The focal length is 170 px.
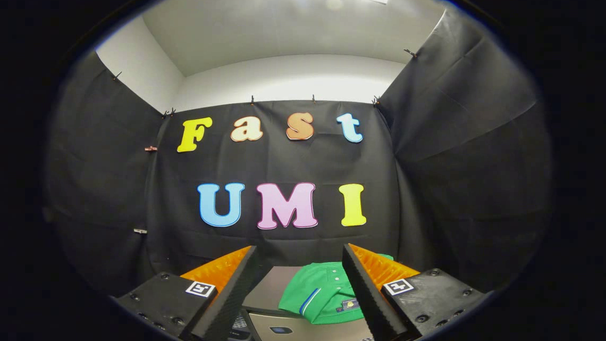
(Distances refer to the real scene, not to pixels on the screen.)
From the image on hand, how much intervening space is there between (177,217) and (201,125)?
2.710ft

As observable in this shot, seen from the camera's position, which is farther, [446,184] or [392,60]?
[392,60]

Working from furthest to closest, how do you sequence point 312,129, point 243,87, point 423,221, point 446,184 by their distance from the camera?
point 243,87 > point 312,129 > point 423,221 > point 446,184

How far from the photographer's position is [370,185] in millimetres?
1029

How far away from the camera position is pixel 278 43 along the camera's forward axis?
1951 millimetres

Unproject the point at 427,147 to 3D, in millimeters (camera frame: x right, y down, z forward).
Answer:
(663, -147, 753)

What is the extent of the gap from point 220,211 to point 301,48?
2811mm

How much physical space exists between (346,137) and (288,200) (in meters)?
0.645

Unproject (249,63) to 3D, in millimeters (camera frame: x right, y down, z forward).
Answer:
(-830, -1941, 2142)

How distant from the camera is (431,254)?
61.8cm

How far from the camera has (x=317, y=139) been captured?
3.905ft

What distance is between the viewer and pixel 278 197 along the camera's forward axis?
1001 mm

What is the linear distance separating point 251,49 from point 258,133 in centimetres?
205.2

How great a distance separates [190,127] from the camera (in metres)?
1.162

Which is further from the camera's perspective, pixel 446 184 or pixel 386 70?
pixel 386 70

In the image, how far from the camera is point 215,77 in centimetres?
199.6

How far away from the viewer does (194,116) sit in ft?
3.984

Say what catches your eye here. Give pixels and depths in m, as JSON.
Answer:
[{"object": "washing machine", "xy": [270, 294], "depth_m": 0.307}, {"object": "folded green shirt", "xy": [323, 293], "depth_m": 0.280}]
